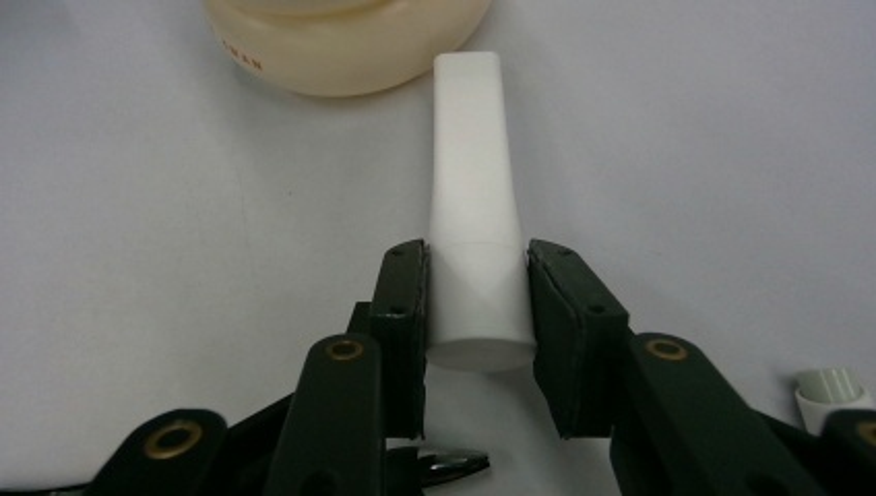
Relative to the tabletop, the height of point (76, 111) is zero centimetres.
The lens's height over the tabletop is twelve centimetres.
